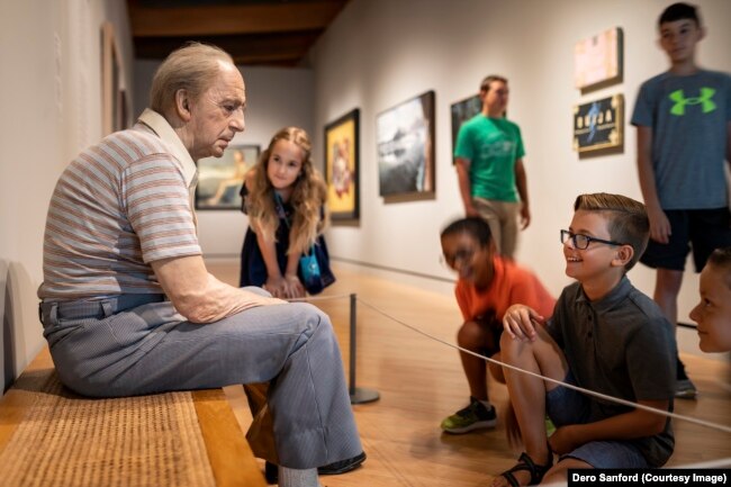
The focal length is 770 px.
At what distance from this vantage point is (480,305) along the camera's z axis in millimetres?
2508

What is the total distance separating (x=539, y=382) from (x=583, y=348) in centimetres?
13

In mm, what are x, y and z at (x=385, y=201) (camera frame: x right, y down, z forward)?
(241, -510, 9453)

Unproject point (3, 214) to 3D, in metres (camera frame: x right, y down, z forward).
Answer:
(-0.95, -0.08, 2.02)

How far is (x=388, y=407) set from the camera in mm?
3059

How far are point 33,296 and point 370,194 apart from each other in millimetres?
7730

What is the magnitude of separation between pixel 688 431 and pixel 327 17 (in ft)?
34.0

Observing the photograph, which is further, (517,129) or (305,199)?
(517,129)

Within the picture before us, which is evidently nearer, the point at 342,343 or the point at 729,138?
the point at 729,138

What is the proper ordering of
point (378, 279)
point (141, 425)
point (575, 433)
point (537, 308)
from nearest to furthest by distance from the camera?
point (141, 425)
point (575, 433)
point (537, 308)
point (378, 279)

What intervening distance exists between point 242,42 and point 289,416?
11.3 m

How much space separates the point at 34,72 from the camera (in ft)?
8.01

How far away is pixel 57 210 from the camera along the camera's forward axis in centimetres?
175

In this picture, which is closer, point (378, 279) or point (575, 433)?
point (575, 433)

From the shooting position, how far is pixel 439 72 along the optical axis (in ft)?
25.2

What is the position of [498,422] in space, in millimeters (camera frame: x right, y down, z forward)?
(461, 619, 2672)

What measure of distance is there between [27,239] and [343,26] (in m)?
9.29

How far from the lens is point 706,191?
2.62m

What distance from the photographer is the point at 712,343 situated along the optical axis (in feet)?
5.84

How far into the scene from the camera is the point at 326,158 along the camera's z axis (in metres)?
11.9

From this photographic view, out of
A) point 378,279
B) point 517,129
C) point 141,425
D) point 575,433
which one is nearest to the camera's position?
point 141,425

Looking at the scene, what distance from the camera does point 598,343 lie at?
1.76 m

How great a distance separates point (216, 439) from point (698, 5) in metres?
3.50
